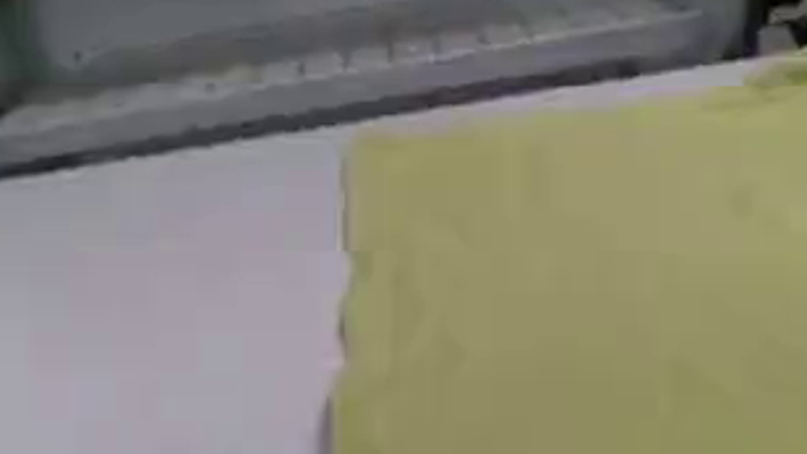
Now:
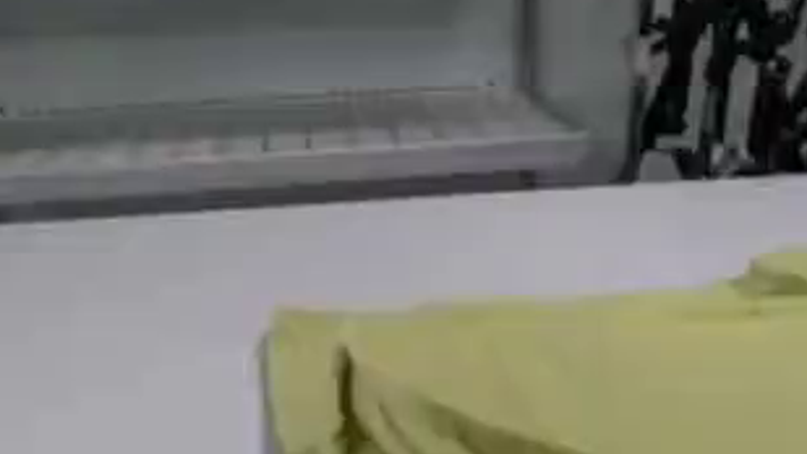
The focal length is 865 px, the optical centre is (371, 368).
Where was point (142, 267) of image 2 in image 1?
[228, 198]
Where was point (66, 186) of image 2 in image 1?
[146, 126]
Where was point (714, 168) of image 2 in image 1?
out of view
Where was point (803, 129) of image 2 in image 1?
out of view
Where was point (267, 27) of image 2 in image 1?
out of view
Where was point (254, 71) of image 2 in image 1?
out of view
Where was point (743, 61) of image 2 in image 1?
out of view
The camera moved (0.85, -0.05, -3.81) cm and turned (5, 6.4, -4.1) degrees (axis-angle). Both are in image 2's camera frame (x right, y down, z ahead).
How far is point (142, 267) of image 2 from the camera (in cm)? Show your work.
Match in image 1: (228, 198)
Lens distortion: small
With the camera's turn undone = (228, 198) rotated by (-5, -6.4, 4.1) degrees = (139, 259)
Disparity in y = 259 - 267 = -8 px, too small to triangulate
Estimated depth ≈ 55.0 cm
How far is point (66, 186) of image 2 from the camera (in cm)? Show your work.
Match in image 1: (146, 126)
Lens distortion: small
With the camera's turn undone = (146, 126) rotated by (-5, -6.4, 4.1) degrees = (61, 180)
Disparity in y = 180 - 186 = -6 px, too small to triangulate
Estimated depth ≈ 106.3 cm
